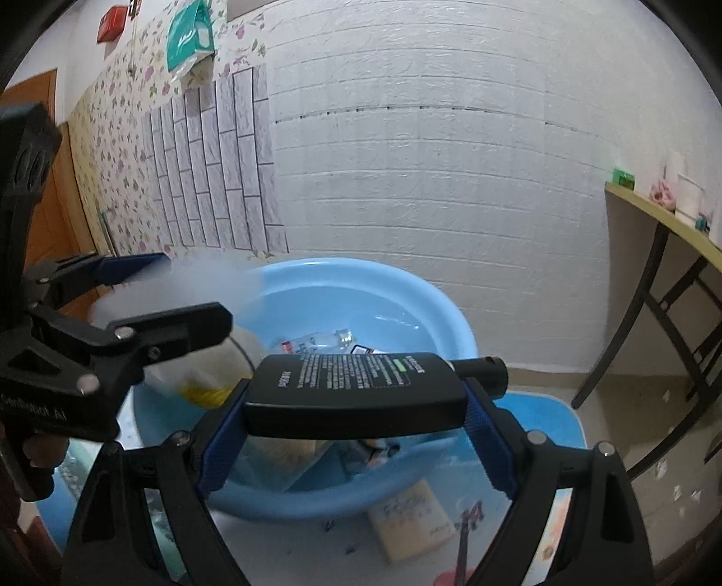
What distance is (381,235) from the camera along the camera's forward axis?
2.342ft

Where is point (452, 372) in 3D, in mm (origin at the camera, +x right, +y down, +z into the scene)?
(41, 30, 114)

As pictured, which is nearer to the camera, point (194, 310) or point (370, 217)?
point (194, 310)

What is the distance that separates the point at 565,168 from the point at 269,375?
72.5 centimetres

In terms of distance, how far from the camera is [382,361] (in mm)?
123

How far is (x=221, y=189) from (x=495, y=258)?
0.838 meters

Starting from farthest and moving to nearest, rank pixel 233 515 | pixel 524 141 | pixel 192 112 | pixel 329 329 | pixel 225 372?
1. pixel 192 112
2. pixel 524 141
3. pixel 329 329
4. pixel 225 372
5. pixel 233 515

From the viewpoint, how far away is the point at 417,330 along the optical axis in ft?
0.758

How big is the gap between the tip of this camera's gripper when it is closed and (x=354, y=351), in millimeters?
129

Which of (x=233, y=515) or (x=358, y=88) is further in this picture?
(x=358, y=88)

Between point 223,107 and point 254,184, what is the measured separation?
276 mm

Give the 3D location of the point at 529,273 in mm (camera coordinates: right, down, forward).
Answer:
(459, -83, 642)

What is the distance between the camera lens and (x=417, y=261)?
72.8cm

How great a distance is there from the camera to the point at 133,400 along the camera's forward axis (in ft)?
0.421

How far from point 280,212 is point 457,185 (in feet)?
1.612

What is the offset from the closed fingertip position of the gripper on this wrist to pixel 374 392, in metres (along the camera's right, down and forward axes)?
(0.005, -0.003, -0.028)

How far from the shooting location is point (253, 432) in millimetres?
94

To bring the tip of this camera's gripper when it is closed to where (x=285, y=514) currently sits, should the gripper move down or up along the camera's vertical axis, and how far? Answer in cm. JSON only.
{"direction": "down", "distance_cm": 5.0}

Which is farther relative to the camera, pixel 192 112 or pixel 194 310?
pixel 192 112

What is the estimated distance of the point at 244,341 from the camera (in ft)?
0.573

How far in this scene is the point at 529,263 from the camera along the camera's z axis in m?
0.629

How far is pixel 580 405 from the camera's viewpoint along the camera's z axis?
696 millimetres

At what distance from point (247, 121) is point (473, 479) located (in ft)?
2.879

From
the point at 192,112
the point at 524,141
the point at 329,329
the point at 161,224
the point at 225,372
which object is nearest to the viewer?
the point at 225,372

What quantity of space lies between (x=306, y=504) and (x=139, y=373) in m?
0.081

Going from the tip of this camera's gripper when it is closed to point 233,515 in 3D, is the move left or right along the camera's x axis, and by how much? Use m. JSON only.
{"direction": "left", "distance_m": 0.056}

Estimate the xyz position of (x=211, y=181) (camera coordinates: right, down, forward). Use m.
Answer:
(-0.475, -0.397, 0.745)
